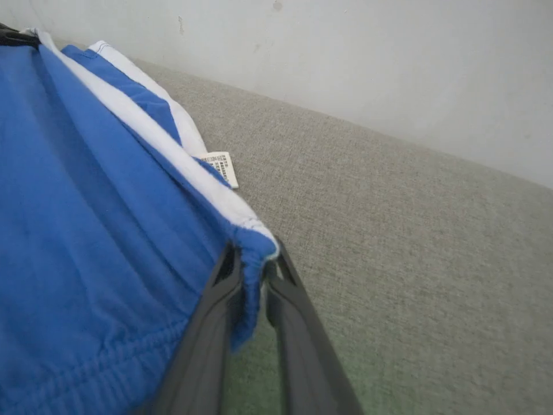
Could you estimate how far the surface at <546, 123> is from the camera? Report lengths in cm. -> 32.9 cm
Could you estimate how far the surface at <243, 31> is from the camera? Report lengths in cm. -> 35.2 cm
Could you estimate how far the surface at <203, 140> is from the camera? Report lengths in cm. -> 19.0 cm
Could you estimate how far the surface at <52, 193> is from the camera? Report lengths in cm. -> 11.9 cm
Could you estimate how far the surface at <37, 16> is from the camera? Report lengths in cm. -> 41.6 cm
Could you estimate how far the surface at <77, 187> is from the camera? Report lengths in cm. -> 12.6 cm
